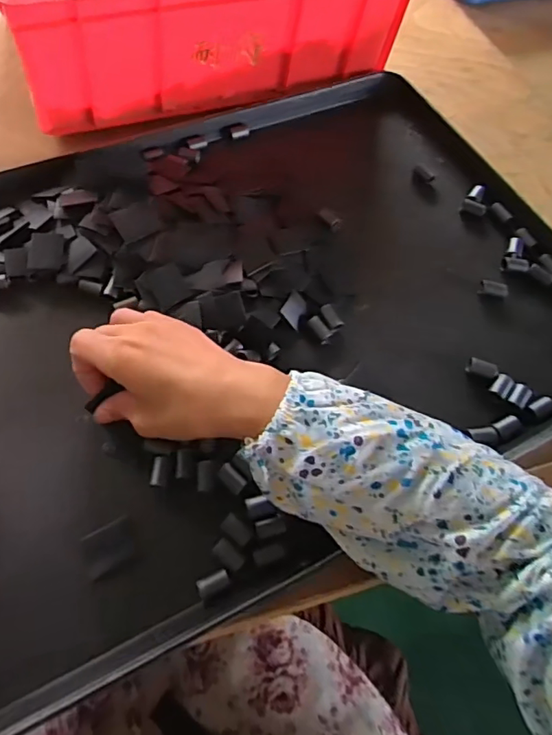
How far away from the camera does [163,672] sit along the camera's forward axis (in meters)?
0.59

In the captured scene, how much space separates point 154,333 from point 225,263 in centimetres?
11.5

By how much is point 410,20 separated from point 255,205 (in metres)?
0.42

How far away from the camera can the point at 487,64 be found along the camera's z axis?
0.63 meters

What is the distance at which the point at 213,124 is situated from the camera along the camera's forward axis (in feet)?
1.69

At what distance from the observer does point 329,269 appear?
0.48 meters

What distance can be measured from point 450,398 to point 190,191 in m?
0.28

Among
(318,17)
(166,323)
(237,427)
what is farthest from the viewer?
(318,17)

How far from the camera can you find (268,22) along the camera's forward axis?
0.47 metres

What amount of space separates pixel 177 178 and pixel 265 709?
46.0cm

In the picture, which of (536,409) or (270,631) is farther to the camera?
(270,631)

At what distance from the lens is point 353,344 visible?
461 mm

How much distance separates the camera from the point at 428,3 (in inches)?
26.92

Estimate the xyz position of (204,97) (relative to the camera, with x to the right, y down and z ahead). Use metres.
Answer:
(-0.075, -0.284, 0.522)

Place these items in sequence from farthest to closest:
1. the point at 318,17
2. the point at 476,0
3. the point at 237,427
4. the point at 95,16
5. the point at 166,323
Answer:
the point at 476,0, the point at 318,17, the point at 95,16, the point at 166,323, the point at 237,427

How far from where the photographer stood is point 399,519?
13.30 inches

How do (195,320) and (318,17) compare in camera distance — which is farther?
(318,17)

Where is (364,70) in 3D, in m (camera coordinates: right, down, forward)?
(0.100, -0.335, 0.569)

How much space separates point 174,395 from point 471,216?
1.194ft

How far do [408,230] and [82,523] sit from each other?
1.268 feet

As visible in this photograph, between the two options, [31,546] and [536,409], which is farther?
[536,409]

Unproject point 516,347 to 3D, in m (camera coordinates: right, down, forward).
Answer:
(0.201, -0.022, 0.483)

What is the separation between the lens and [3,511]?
1.220 ft
